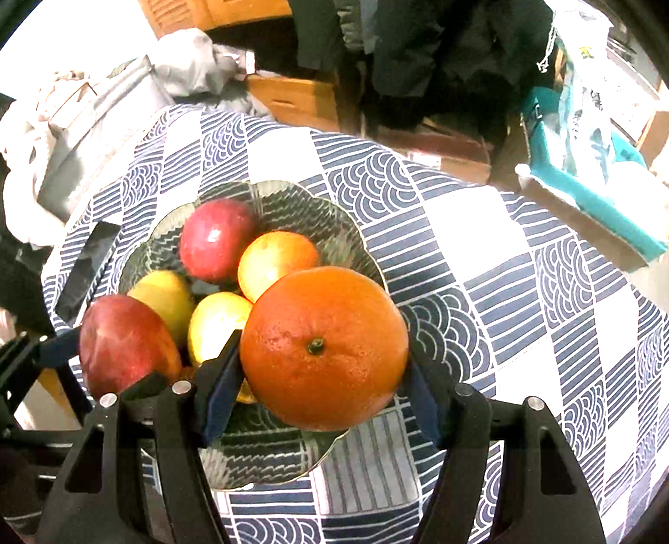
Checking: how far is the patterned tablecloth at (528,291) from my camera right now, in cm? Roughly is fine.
I'd estimate 18 centimetres.
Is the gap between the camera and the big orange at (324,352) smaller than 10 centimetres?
Yes
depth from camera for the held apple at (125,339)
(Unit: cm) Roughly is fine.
Close to 11 centimetres.
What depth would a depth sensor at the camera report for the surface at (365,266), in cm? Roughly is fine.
Roughly 18 centimetres.
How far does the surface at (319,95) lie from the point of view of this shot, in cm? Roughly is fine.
The depth is 61 centimetres.
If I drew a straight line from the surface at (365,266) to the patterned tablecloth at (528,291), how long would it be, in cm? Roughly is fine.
14 centimetres
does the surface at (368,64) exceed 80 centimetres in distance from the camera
No
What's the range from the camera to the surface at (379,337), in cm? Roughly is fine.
Maybe 9 centimetres.
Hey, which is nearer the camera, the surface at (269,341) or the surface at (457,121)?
The surface at (269,341) is closer to the camera.
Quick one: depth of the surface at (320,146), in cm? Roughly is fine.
About 26 centimetres from the camera.
